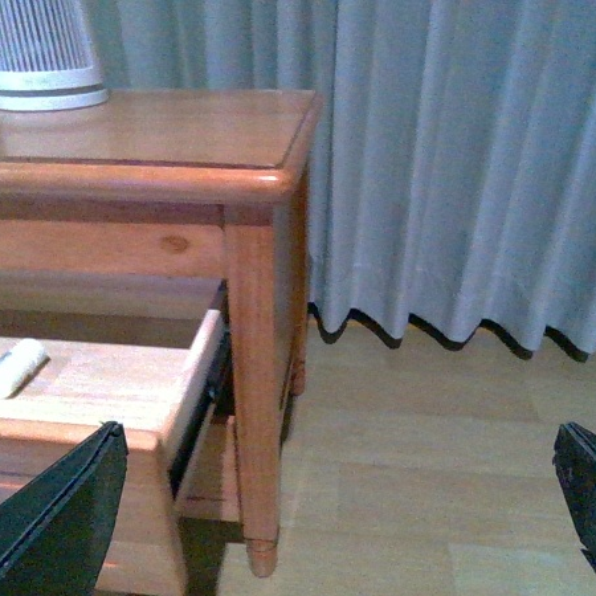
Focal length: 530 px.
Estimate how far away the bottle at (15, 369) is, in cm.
44.4
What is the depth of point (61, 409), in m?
0.425
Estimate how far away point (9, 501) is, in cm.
7.8
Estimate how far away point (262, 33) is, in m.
0.852
